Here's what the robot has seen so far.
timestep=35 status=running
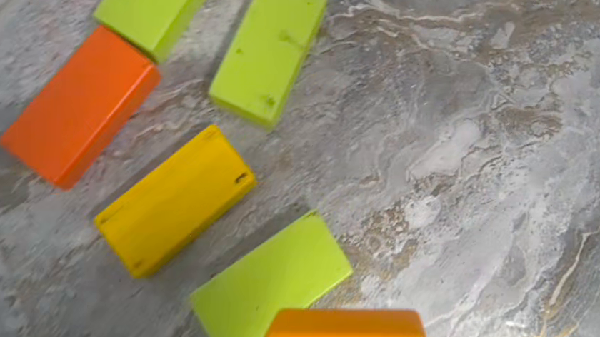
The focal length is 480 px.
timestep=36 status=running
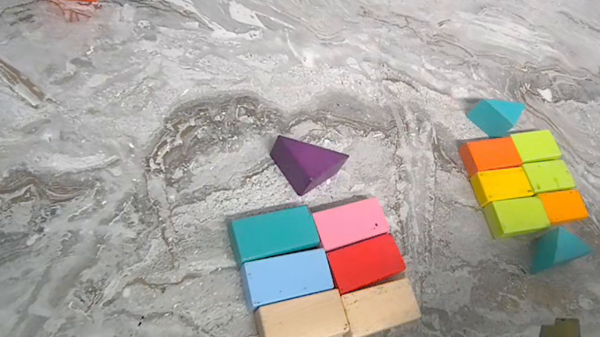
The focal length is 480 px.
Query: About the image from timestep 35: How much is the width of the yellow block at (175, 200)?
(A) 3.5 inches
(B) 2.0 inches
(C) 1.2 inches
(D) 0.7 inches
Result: (C) 1.2 inches
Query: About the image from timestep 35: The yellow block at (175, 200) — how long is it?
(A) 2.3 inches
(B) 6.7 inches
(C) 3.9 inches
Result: (A) 2.3 inches
